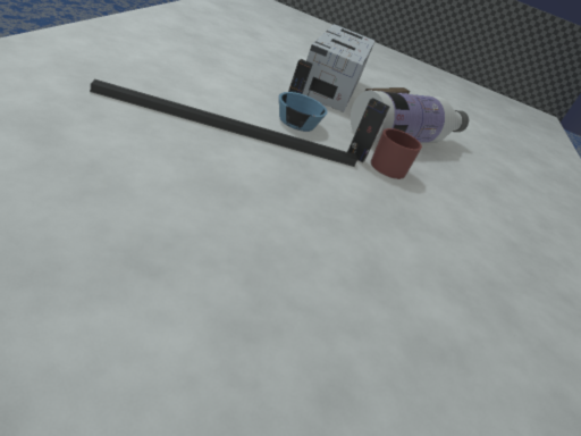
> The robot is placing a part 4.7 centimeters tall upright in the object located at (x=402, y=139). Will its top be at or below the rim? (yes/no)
no
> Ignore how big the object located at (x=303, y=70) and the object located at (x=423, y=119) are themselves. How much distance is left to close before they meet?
6.9 centimeters
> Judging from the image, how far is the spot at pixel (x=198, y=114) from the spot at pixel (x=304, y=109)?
15.2 centimeters
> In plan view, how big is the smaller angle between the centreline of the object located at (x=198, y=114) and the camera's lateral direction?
0 degrees
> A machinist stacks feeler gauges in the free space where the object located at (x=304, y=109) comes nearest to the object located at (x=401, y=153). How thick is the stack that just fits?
6.9 centimeters
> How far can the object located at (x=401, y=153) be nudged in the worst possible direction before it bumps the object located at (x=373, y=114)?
0.5 centimeters
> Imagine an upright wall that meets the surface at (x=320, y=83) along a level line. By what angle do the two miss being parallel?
0 degrees
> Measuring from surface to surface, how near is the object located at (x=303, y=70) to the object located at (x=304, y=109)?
3.3 centimeters
